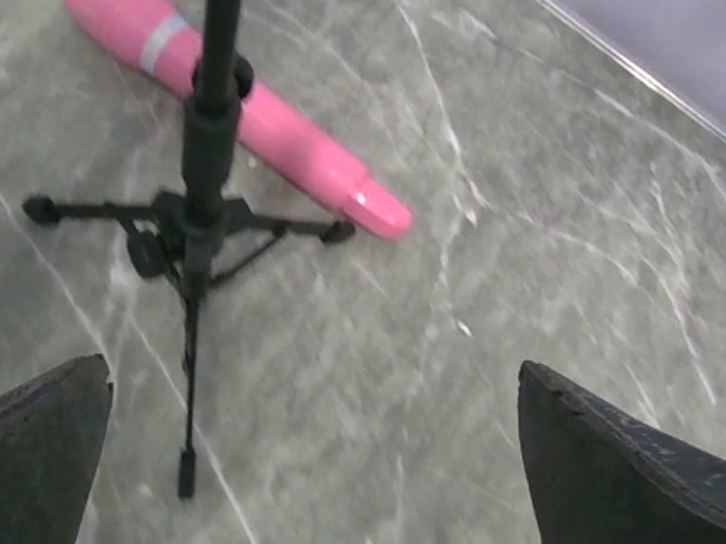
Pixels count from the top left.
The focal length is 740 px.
**Checking: how far is pixel (x=412, y=429) from my camera right now? Reply in plain English.**
Roughly 377 millimetres.

**I'd like the distance from the camera to pixel (x=393, y=50). Reply in plain English.**
The camera is 494 millimetres from pixel (x=393, y=50).

**Work out how much farther pixel (x=531, y=216) lies from the camera than pixel (x=9, y=204) does. Reply in plain English.**
Something like 82 millimetres.

**Which one is deeper in the image, pixel (x=599, y=509) or pixel (x=31, y=2)? Reply in plain English.**
Pixel (x=31, y=2) is the more distant one.

**From the camera, how far is pixel (x=636, y=487)? Reply in plain English.**
Depth: 89 millimetres.

**How far is pixel (x=412, y=429) located from pixel (x=599, y=509)? Reply in plain English.**
About 280 millimetres.

